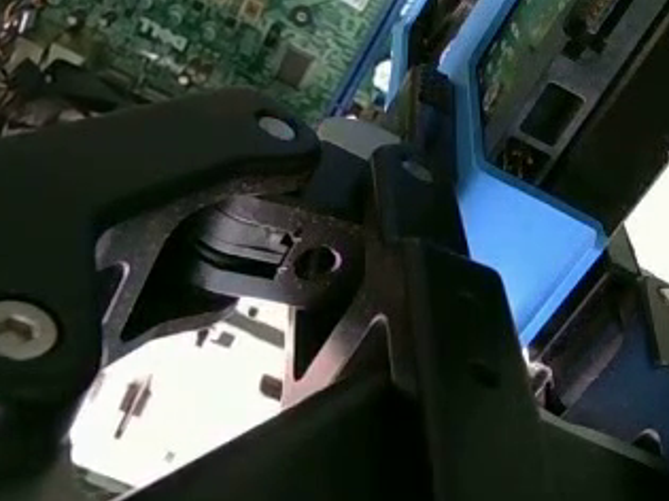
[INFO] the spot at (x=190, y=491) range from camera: 6.9 cm
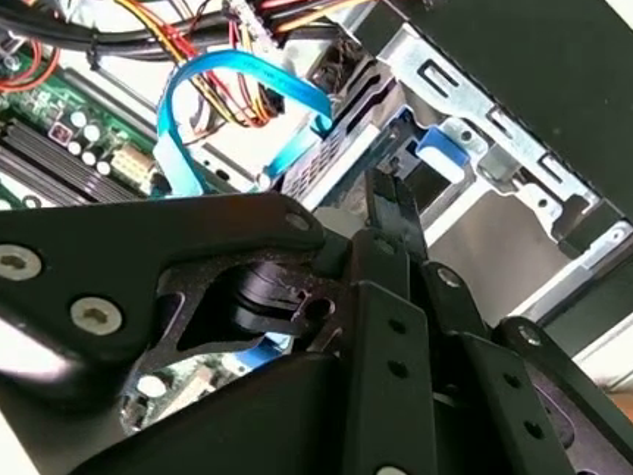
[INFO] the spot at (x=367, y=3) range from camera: 15.4 cm
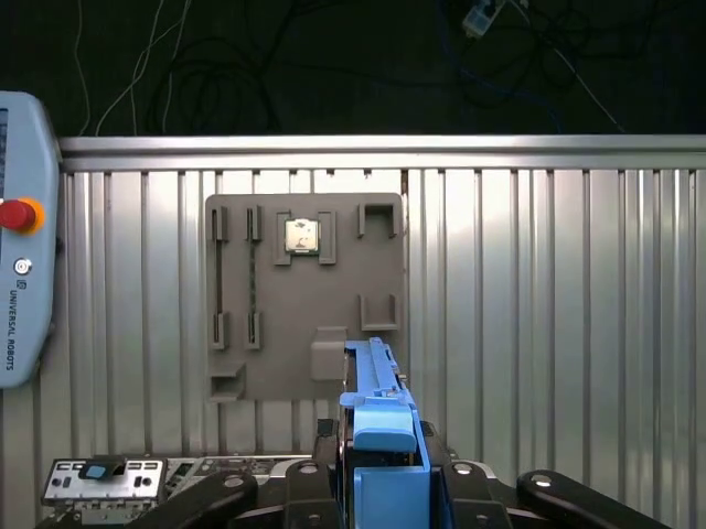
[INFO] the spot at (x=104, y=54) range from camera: 124.6 cm
